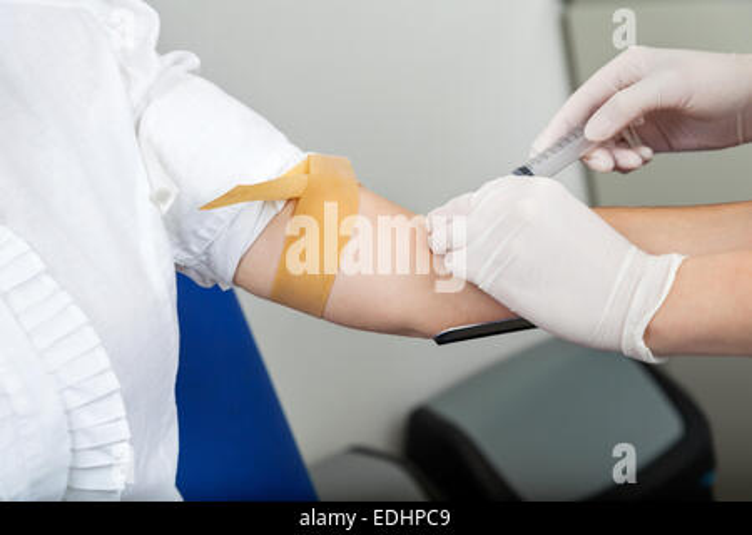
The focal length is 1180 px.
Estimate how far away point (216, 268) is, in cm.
81.8
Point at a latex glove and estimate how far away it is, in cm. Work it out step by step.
Pixel: (555, 261)
Endpoints: (442, 208), (655, 311)
Size in the image = √((655 − 442)² + (311 − 208)²) = 237 px
Actual size ≈ 15.4 cm
Distance from the camera = focal length × actual size / size in the image = 1180 × 15.4 / 237 = 76.7 cm
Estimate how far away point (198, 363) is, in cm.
99.2
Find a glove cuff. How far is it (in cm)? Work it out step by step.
Pixel: (647, 301)
Endpoints: (632, 356), (664, 254)
Size in the image = √((664 − 632)² + (356 − 254)²) = 107 px
Actual size ≈ 6.7 cm
Distance from the camera = focal length × actual size / size in the image = 1180 × 6.7 / 107 = 73.9 cm
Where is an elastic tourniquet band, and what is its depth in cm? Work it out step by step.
Pixel: (323, 211)
Endpoints: (304, 311), (309, 156)
Size in the image = √((309 − 304)² + (311 − 156)²) = 155 px
Actual size ≈ 10.7 cm
Distance from the camera = focal length × actual size / size in the image = 1180 × 10.7 / 155 = 81.5 cm
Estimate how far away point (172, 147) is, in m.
0.785
